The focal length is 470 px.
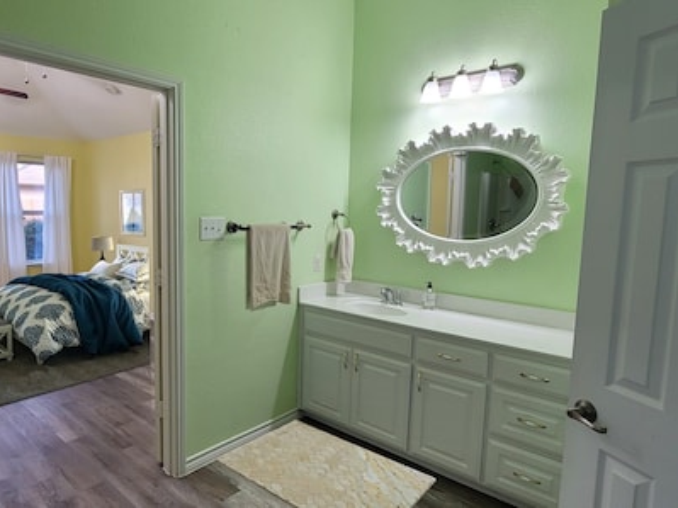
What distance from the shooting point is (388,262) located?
3.19 meters

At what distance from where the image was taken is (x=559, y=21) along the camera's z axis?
2.53 m

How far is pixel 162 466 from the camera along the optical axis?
2.42m

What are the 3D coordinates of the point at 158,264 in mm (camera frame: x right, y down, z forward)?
(-920, 52, 2263)

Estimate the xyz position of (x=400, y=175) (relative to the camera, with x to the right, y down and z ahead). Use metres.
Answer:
(0.37, -0.50, 3.06)

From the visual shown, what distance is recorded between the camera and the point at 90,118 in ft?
18.0

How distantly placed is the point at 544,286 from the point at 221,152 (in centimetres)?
187

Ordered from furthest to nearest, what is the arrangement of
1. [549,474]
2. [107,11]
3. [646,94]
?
[549,474] → [107,11] → [646,94]

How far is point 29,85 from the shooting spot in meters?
4.74

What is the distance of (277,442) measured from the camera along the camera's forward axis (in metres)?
2.74

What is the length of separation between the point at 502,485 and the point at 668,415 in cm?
139

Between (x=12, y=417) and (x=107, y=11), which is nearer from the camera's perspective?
(x=107, y=11)

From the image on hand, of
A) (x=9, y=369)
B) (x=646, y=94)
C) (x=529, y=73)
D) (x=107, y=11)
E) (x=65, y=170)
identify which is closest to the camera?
(x=646, y=94)

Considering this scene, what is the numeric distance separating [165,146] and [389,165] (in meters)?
1.52

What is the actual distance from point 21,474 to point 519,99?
132 inches

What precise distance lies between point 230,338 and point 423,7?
2.31 metres

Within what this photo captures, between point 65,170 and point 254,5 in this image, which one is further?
point 65,170

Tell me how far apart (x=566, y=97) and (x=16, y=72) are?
16.2 feet

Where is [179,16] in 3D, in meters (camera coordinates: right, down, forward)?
(-0.75, -1.11, 2.10)

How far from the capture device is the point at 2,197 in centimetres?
545

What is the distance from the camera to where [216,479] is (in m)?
2.35

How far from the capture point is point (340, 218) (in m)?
3.28

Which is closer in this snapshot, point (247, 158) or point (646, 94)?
point (646, 94)
